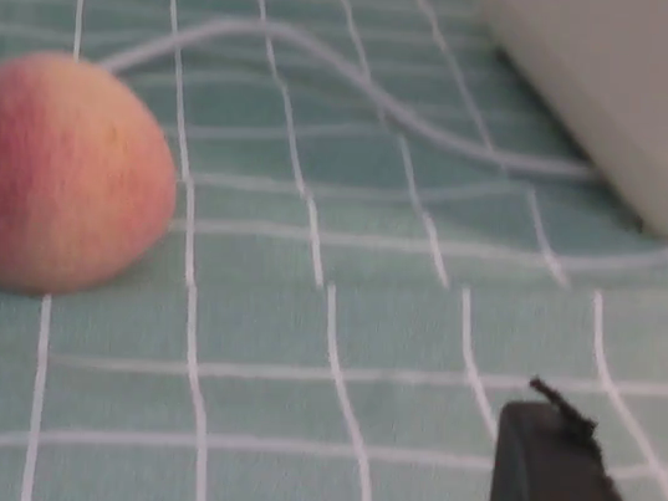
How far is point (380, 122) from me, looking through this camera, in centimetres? 50.5 cm
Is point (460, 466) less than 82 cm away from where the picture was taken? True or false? true
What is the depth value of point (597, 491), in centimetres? 9.9 cm
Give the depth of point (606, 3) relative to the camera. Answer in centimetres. 47.3 cm
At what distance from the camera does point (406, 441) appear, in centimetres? 35.2 cm
